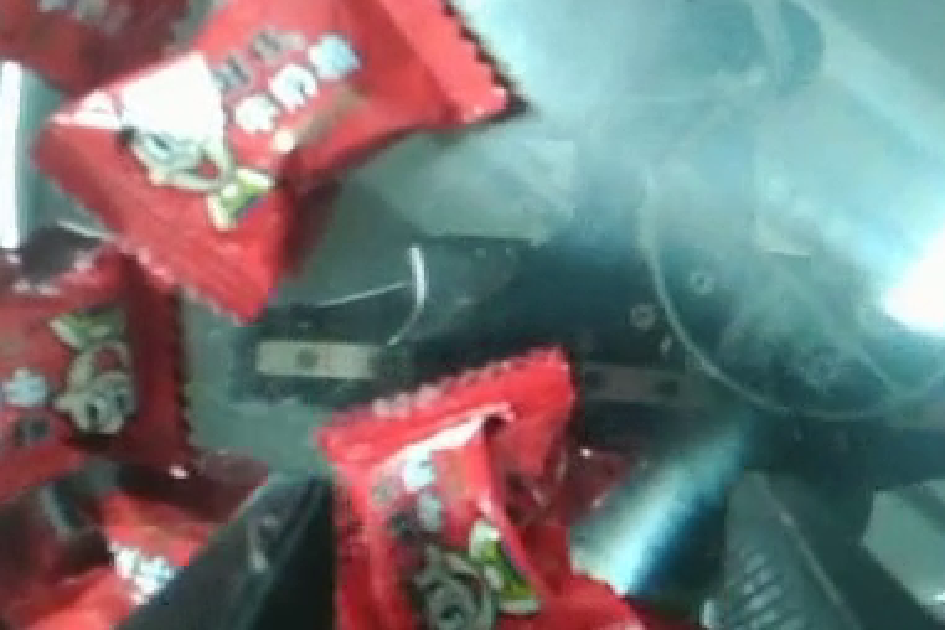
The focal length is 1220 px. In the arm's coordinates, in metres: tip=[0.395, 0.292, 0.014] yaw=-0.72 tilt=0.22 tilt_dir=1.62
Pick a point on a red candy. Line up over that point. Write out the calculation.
Red candy: at (333, 53)
Where the gripper would land: (541, 544)
Offset right in the picture: about -0.025 m
Offset up in the picture: about 0.048 m
Picture right, in the arm's axes = (cos(yaw), sin(yaw)) = (cos(-0.72), sin(-0.72)) = (0.752, -0.659)
Picture up, in the arm's axes = (-sin(yaw), cos(yaw)) = (0.659, 0.752)
Move = offset right * picture right + offset up * picture up = -0.025 * (0.752, -0.659) + 0.048 * (0.659, 0.752) = (0.013, 0.053) m
New position = tip + move = (0.395, 0.292) + (0.013, 0.053) = (0.408, 0.345) m
Length of the move = sqrt(0.013^2 + 0.053^2) = 0.055 m
Lined up before moving (within 0.02 m)? 0.055 >= 0.02, so no
